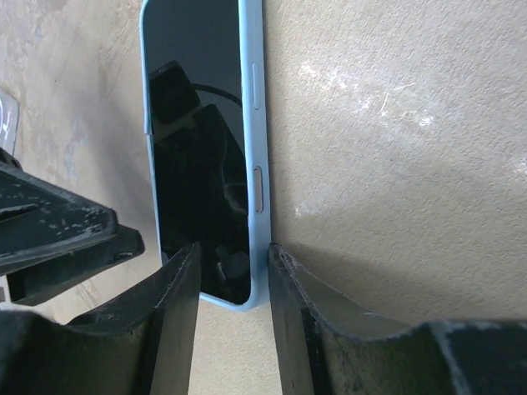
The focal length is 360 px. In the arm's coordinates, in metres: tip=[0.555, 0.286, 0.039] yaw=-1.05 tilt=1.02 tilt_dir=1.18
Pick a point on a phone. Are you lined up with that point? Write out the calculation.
Phone: pixel (200, 35)
Spot straight below the gripper: (242, 266)
Error right in the image ≈ -0.019 m
Error up in the image ≈ 0.098 m
Image right, in the arm's axes = (cos(yaw), sin(yaw)) = (cos(-1.05), sin(-1.05)) = (0.498, -0.867)
Image up, in the arm's axes = (-sin(yaw), cos(yaw)) = (0.867, 0.498)
Move = error right * image right + error up * image up = -0.019 * (0.498, -0.867) + 0.098 * (0.867, 0.498) = (0.076, 0.065) m
Goal = tip + move = (0.555, 0.286) + (0.076, 0.065) = (0.631, 0.351) m
Distance to move = sqrt(0.076^2 + 0.065^2) = 0.100 m
Lined up (within 0.02 m)? 0.100 >= 0.02, so no
